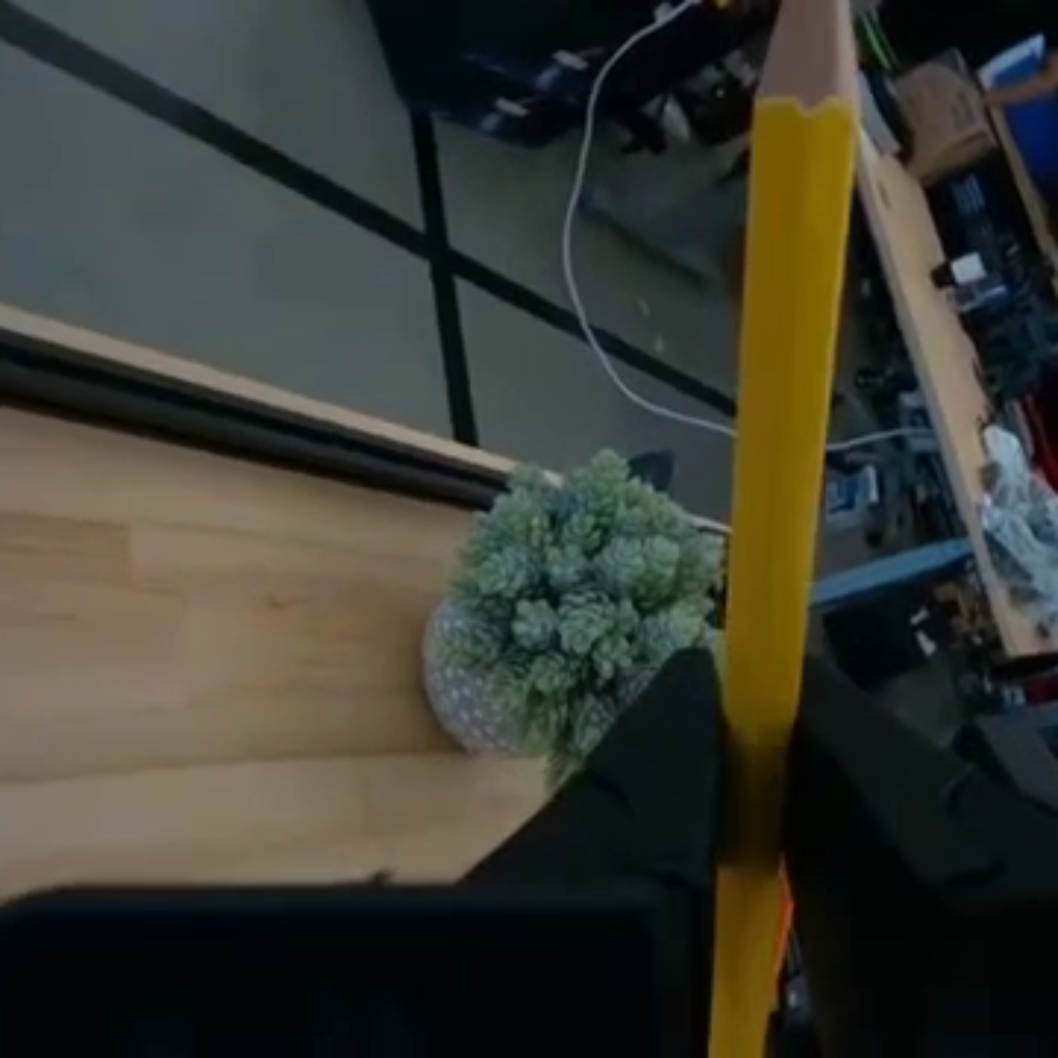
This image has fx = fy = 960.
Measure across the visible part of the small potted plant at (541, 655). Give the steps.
Physical span: about 14.8 cm
Edge pixels: (475, 751), (658, 489)
Apparent span = sqrt((658 - 475)^2 + (751 - 489)^2) = 320 px
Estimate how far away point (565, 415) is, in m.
2.307
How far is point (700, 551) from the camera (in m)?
0.440
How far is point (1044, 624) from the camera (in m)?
2.239
